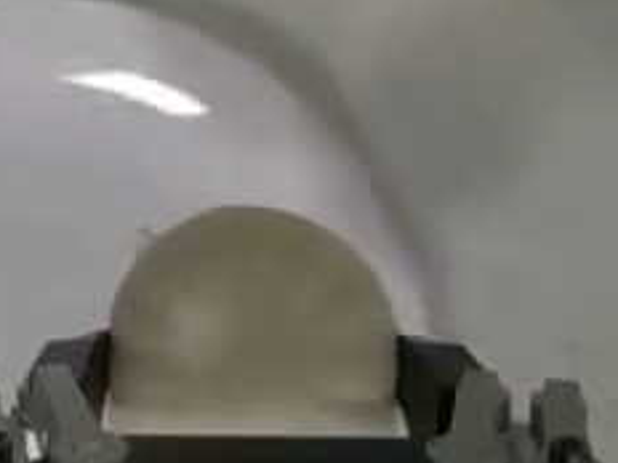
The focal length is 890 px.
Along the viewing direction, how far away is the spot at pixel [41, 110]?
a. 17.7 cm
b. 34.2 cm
b. 34.2 cm

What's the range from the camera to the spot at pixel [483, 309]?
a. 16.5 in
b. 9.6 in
a. 16.5 in

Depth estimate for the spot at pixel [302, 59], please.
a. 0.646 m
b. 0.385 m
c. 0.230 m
b. 0.385 m

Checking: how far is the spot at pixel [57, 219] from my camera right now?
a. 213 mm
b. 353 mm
b. 353 mm

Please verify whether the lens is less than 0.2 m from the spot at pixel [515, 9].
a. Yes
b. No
b. No

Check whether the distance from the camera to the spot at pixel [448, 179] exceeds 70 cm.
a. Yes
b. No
b. No

